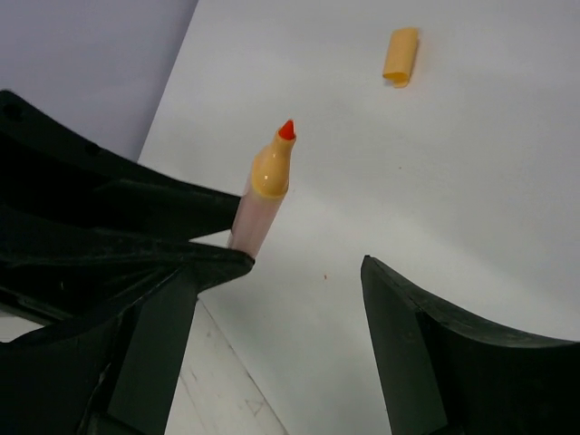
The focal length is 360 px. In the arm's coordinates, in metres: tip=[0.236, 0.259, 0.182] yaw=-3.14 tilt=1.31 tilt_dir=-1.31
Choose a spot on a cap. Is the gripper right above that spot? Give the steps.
Cap: at (401, 54)
Going straight down, the gripper lands at: (438, 297)
Gap right in the image ≈ 0.010 m, ignoring height (the point only appears left of the landing spot because of the viewpoint)
Gap up in the image ≈ 0.193 m
Image right, in the arm's axes = (cos(yaw), sin(yaw)) = (cos(-3.14), sin(-3.14)) = (-1.000, -0.002)
Image up, in the arm's axes = (-sin(yaw), cos(yaw)) = (0.002, -1.000)
Move = gap right * image right + gap up * image up = 0.010 * (-1.000, -0.002) + 0.193 * (0.002, -1.000) = (-0.010, -0.193) m
Target = tip + move = (0.236, 0.259) + (-0.010, -0.193) = (0.226, 0.066) m
Distance to move = sqrt((-0.010)^2 + (-0.193)^2) = 0.193 m
Lined up (within 0.02 m)? 0.193 >= 0.02, so no
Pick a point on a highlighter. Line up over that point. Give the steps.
Highlighter: at (264, 195)
Going straight down, the gripper lands at: (438, 297)
Gap right in the image ≈ 0.011 m, ignoring height (the point only appears left of the landing spot because of the viewpoint)
Gap up in the image ≈ 0.023 m
Image right, in the arm's axes = (cos(yaw), sin(yaw)) = (cos(-3.14), sin(-3.14)) = (-1.000, -0.002)
Image up, in the arm's axes = (-sin(yaw), cos(yaw)) = (0.002, -1.000)
Move = gap right * image right + gap up * image up = 0.011 * (-1.000, -0.002) + 0.023 * (0.002, -1.000) = (-0.011, -0.023) m
Target = tip + move = (0.236, 0.259) + (-0.011, -0.023) = (0.225, 0.236) m
Distance to move = sqrt((-0.011)^2 + (-0.023)^2) = 0.025 m
Lined up already (within 0.02 m)? 0.025 >= 0.02, so no
